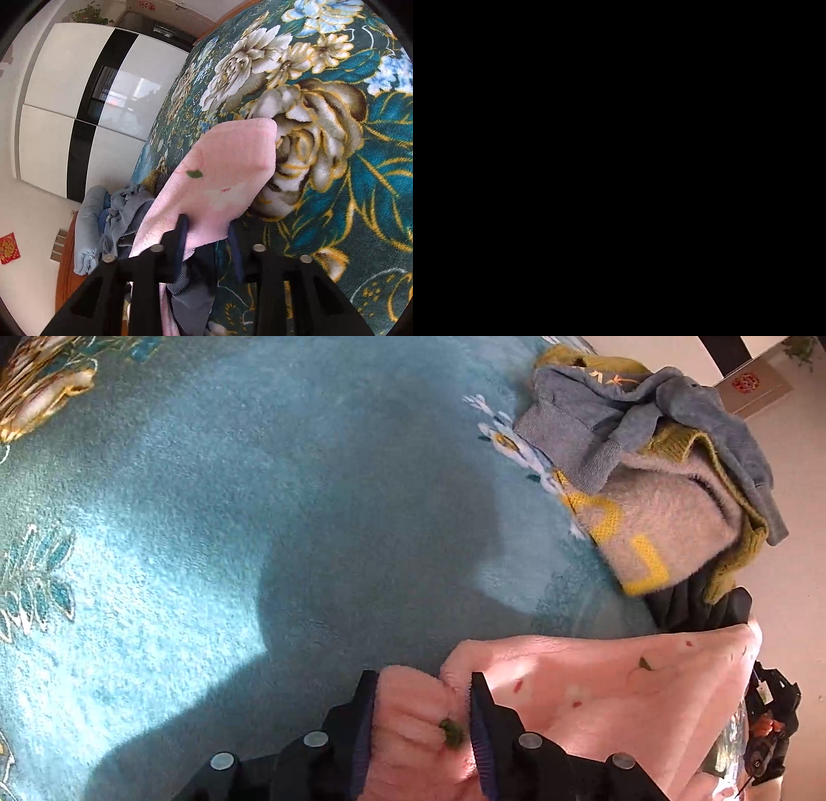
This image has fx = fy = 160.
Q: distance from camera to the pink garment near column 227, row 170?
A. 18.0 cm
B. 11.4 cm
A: B
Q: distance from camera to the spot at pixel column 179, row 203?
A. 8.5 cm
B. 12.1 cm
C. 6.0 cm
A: B
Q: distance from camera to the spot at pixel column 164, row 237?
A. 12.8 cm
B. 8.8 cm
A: B
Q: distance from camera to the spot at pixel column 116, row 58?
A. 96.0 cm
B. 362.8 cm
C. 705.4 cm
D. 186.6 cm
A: A
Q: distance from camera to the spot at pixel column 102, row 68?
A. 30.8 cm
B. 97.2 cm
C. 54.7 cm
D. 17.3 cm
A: B
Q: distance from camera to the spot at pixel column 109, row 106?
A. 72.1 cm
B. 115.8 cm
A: B
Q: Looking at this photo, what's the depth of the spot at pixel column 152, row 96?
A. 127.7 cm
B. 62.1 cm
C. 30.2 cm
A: A
